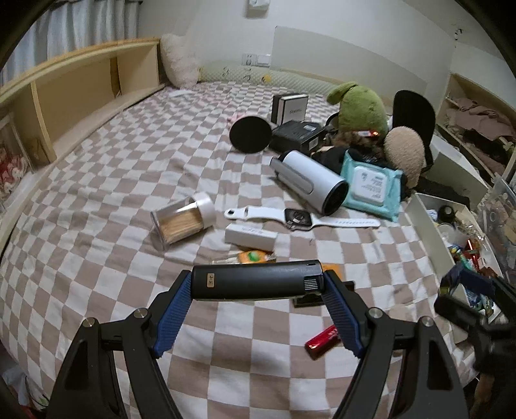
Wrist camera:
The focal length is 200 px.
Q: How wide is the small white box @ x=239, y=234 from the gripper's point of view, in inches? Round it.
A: Looks like 1in.
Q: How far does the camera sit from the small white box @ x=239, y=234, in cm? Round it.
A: It's 25cm away.
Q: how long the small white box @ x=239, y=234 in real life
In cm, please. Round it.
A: Approximately 6cm.
